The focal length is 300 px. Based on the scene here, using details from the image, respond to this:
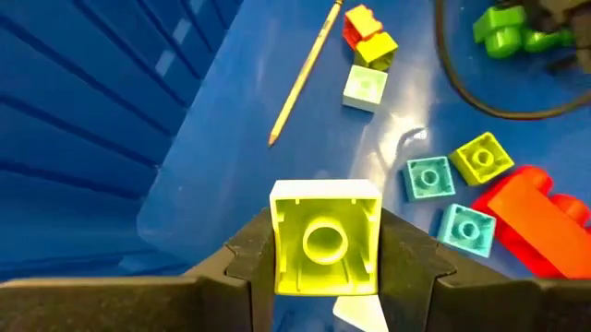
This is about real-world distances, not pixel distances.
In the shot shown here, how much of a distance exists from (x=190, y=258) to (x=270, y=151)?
11.2 centimetres

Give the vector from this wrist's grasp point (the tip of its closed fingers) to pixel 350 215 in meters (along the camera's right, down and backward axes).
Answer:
(0.005, -0.005, 0.022)

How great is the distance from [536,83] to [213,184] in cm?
30.4

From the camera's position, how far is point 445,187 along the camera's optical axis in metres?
0.240

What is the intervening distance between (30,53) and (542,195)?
0.332 m

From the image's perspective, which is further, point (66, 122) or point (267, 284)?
point (66, 122)

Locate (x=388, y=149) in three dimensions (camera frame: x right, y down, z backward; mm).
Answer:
(80, -16, -263)

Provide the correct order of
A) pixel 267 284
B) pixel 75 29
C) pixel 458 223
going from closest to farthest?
1. pixel 267 284
2. pixel 75 29
3. pixel 458 223

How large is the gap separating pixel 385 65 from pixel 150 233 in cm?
25.7

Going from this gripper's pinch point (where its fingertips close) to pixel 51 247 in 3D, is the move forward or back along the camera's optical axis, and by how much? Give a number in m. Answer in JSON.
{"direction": "forward", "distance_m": 0.050}

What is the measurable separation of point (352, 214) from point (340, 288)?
0.070 ft

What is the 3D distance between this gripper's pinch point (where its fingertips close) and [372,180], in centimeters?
15.7

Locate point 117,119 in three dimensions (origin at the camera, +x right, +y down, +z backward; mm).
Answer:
(-128, -35, -211)

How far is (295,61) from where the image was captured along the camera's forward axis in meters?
0.289

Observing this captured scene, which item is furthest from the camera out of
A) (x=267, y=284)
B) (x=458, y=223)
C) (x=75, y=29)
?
(x=458, y=223)

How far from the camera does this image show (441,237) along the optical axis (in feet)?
0.755

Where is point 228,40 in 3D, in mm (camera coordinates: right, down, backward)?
(-69, -129, -299)

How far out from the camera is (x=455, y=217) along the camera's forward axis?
0.235m

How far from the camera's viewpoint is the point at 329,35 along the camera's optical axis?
0.964 feet

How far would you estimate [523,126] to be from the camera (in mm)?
259

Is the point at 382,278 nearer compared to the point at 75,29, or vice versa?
the point at 382,278

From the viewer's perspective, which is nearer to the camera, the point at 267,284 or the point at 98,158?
the point at 267,284

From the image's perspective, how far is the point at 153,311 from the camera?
0.035 metres

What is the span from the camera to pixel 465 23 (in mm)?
288

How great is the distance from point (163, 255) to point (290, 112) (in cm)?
16.2

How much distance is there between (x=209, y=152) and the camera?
0.886 feet

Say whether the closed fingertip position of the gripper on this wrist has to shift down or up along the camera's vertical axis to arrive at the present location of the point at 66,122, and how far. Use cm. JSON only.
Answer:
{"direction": "up", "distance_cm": 4.7}
